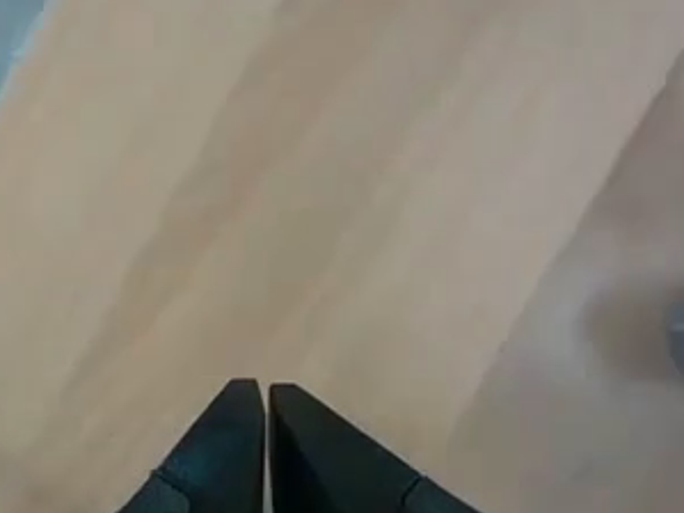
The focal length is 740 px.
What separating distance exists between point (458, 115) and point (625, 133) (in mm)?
50

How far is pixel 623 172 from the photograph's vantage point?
39.5 cm

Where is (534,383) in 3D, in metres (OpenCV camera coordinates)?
(0.093, 0.063, 0.390)

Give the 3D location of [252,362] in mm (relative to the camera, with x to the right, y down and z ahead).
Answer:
(-30, 36, 247)

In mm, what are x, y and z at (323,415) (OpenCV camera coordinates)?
(-2, 19, 91)

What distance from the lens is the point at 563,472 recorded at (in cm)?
38.7

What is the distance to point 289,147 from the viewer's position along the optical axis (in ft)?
0.823

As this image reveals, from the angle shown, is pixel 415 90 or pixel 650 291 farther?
pixel 650 291

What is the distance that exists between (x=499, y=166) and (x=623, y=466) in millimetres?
208

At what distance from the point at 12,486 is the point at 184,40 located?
16.9 centimetres

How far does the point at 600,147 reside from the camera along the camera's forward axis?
9.86 inches

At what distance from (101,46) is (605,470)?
0.307 metres

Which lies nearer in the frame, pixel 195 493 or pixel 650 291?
pixel 195 493

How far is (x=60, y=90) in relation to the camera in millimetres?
252

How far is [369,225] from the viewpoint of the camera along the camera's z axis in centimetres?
24.9

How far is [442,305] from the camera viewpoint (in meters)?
0.248

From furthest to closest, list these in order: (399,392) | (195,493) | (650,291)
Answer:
(650,291) → (399,392) → (195,493)

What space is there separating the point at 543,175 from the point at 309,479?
190mm

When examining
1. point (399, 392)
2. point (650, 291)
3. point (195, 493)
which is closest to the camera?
point (195, 493)

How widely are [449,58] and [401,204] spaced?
1.95 inches

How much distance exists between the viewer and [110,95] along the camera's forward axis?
25.2 cm

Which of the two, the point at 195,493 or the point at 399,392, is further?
the point at 399,392

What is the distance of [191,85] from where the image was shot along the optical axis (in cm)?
25.2
